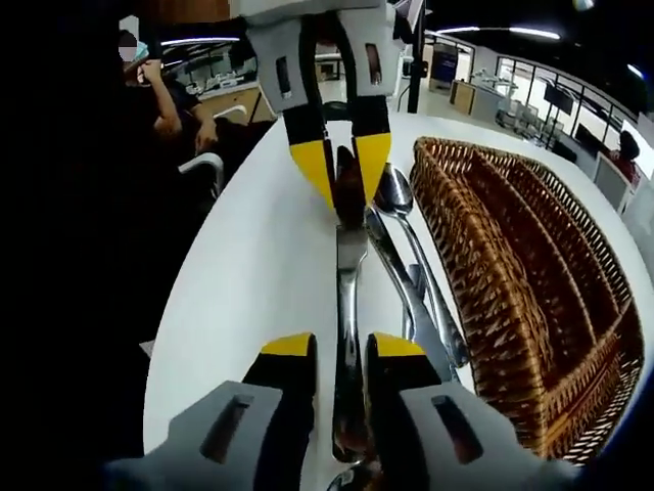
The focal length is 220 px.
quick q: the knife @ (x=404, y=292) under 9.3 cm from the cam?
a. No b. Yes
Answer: a
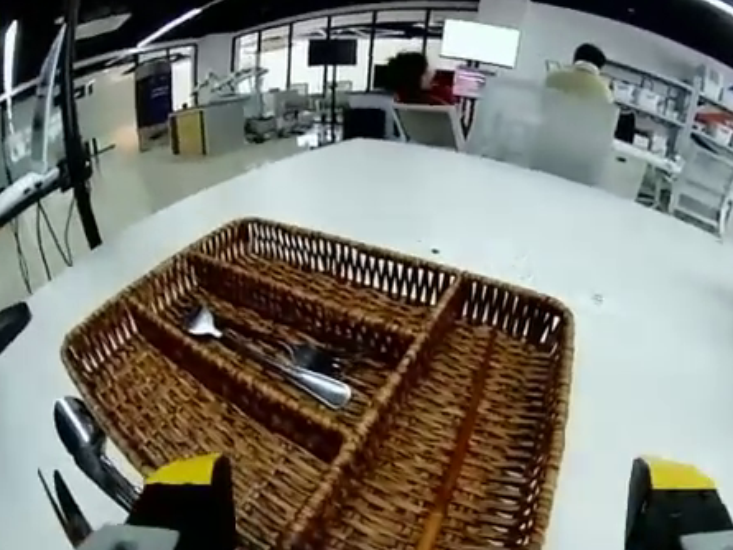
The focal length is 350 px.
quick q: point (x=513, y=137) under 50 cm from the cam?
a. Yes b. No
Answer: b
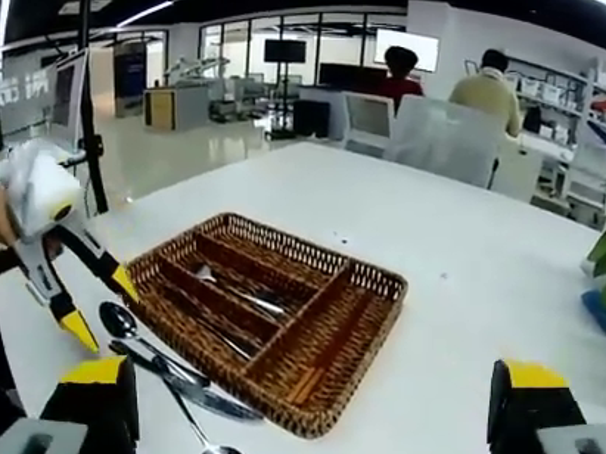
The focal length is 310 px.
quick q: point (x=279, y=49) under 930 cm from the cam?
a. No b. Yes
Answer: b
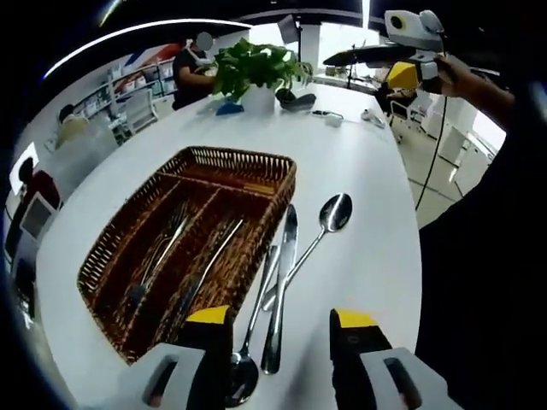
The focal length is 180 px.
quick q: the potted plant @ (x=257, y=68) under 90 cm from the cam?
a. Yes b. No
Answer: a
